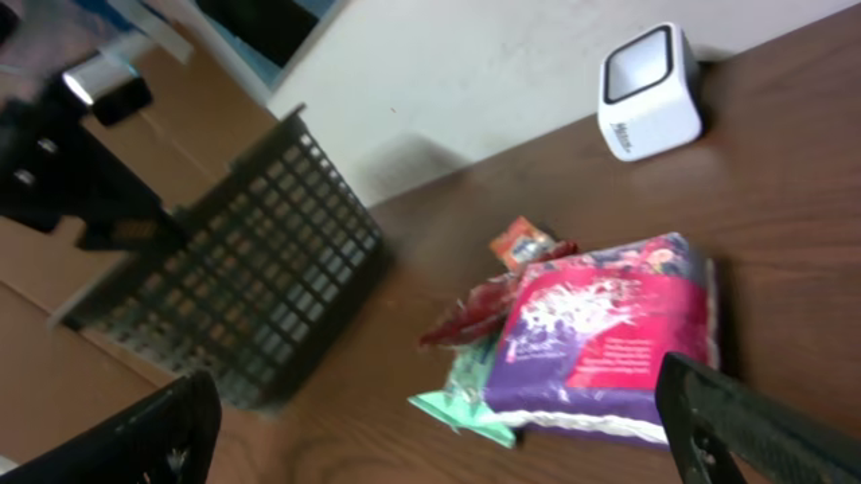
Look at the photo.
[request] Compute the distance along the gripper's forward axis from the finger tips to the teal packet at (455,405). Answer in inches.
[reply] Roughly 6.5in.
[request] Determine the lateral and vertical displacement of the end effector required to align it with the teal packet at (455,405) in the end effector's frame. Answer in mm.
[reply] 20mm to the right and 168mm down.
